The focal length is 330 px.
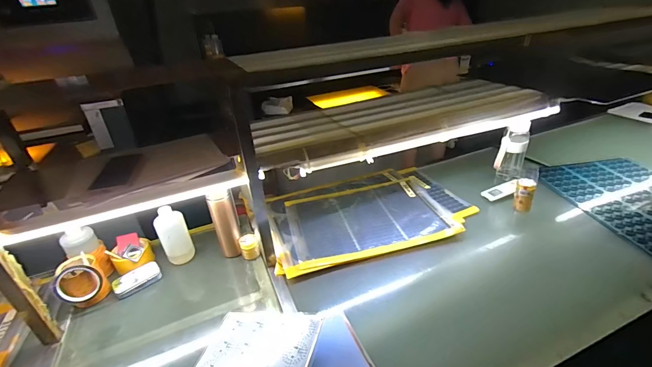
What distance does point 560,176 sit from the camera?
4.109 feet

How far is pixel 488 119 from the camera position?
994 millimetres

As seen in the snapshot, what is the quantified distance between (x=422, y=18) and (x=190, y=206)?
2000mm

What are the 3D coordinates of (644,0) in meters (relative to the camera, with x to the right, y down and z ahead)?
(1.492, -0.855, 1.539)

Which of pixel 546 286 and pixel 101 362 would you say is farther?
pixel 546 286

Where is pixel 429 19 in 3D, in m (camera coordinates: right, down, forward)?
(0.698, -1.099, 2.212)

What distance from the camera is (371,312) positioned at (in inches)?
38.53

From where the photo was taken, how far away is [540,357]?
649 millimetres

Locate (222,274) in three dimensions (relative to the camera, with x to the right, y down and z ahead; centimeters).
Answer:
(-31.3, 27.4, 99.3)

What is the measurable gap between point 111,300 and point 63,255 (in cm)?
19.5

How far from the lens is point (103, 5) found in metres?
1.938

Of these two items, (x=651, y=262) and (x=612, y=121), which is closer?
(x=651, y=262)

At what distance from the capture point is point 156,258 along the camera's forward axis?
38.60 inches

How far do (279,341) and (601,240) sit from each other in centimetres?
100.2

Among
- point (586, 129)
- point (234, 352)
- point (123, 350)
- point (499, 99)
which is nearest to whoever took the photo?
point (234, 352)

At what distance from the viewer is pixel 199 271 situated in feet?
3.237

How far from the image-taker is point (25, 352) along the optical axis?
76.0 centimetres

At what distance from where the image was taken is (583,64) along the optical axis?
1443mm

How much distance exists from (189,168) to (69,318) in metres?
0.518

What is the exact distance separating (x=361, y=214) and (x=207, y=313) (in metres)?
0.539

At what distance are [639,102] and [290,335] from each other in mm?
2503

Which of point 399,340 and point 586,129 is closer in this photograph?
point 399,340

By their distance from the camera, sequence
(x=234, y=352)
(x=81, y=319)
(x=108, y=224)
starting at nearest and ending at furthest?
(x=234, y=352) < (x=81, y=319) < (x=108, y=224)
